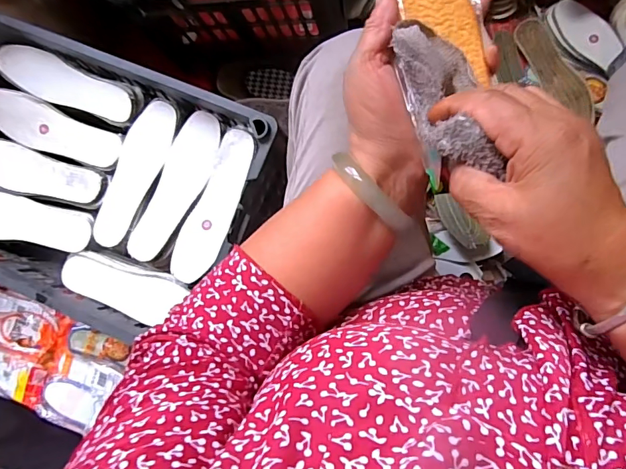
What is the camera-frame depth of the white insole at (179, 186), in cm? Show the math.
Opposite edges: (212, 114), (143, 262)
Real span parallel to the image plane ≈ 23.1 cm
Apparent span = √((212 - 143)² + (262 - 114)²) = 163 px
Focal length ≈ 440 px
Distance from the camera = focal length × real span / apparent span = 440 × 23.1 / 163 = 62.4 cm
